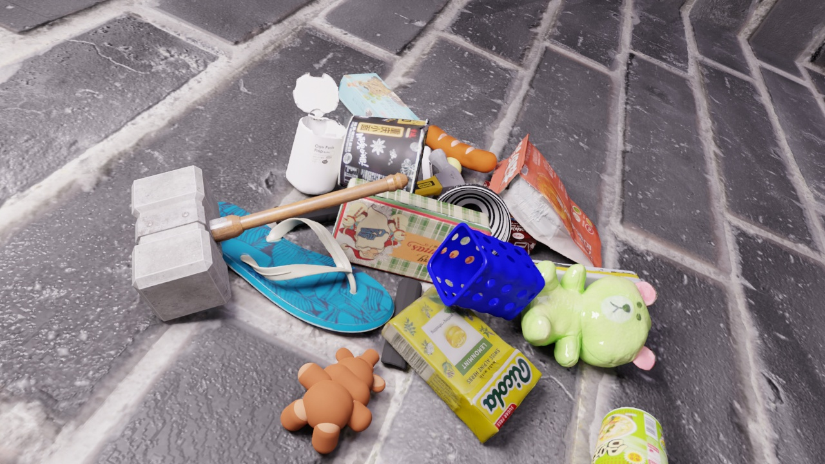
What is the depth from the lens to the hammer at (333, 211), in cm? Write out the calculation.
Edges: (301, 216), (462, 167)
Physical size across the line of sight ≈ 25.7 cm
Size in pixels = sqrt((462 - 301)^2 + (216 - 167)^2) = 168 px
Focal length ≈ 590 px
Depth = focal length * physical size / size in pixels = 590 * 25.7 / 168 = 90.3 cm
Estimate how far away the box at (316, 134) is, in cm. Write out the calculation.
Edges: (323, 73), (313, 195)
Physical size across the line of sight ≈ 18.4 cm
Size in pixels = sqrt((323 - 313)^2 + (195 - 73)^2) = 122 px
Depth = focal length * physical size / size in pixels = 590 * 18.4 / 122 = 89.0 cm
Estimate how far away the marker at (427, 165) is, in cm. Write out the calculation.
Edges: (425, 146), (427, 179)
Physical size across the line of sight ≈ 5.7 cm
Size in pixels = sqrt((427 - 425)^2 + (179 - 146)^2) = 33 px
Depth = focal length * physical size / size in pixels = 590 * 5.7 / 33 = 101.9 cm
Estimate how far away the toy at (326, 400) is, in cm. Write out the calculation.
Edges: (368, 349), (325, 454)
Physical size across the line of sight ≈ 12.4 cm
Size in pixels = sqrt((368 - 325)^2 + (454 - 349)^2) = 113 px
Depth = focal length * physical size / size in pixels = 590 * 12.4 / 113 = 64.7 cm
